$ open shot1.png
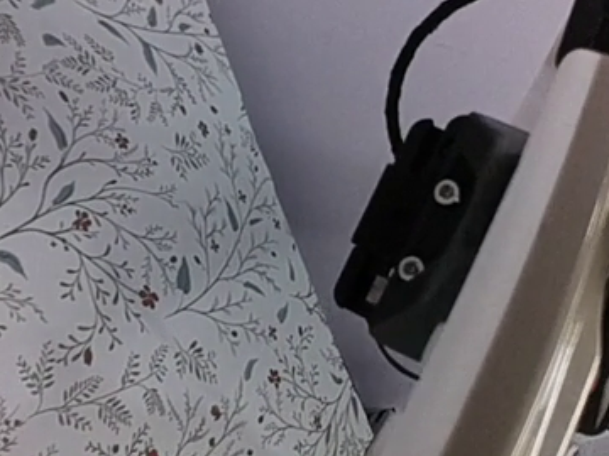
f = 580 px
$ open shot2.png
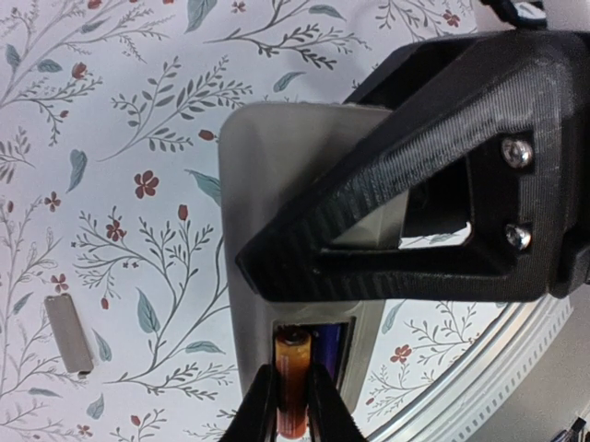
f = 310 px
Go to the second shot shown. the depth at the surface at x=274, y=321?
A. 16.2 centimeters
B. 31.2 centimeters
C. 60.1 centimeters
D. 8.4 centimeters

D

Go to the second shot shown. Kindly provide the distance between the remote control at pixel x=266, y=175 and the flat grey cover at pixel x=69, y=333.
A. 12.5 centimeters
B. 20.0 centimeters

B

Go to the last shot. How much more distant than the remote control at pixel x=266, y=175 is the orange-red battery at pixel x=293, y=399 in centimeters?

2.0 centimeters

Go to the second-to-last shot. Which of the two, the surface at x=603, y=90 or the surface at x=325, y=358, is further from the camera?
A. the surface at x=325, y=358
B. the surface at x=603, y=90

A

